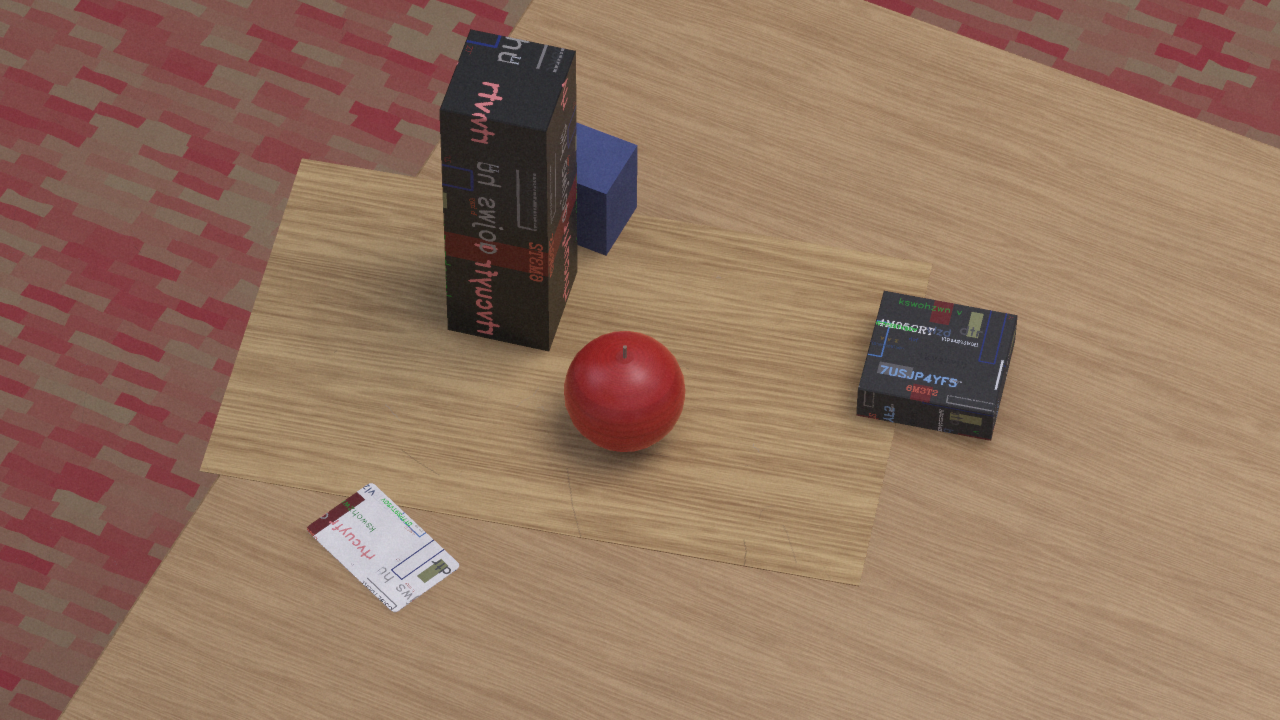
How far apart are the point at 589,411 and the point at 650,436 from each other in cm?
4.2

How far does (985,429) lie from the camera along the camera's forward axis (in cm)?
328.2

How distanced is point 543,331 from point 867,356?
20.6 cm

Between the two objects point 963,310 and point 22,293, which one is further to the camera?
point 22,293

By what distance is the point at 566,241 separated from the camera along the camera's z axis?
10.855 feet

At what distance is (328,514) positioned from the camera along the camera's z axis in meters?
3.252

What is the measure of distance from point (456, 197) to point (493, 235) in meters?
0.038

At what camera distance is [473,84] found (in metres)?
3.183

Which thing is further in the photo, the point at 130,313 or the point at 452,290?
the point at 130,313

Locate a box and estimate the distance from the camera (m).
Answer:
(509, 189), 3.214 m

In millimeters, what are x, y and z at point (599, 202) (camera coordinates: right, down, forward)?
(-26, -100, 3341)

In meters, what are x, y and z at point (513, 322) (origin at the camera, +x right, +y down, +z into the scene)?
(-0.080, -0.024, 3.317)

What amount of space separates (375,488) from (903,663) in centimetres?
35.0

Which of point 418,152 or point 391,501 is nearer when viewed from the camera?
point 391,501

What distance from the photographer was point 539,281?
3.277 metres

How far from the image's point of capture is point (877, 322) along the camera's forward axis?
331.2cm

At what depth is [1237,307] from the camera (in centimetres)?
335.8

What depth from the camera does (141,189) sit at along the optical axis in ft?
15.021
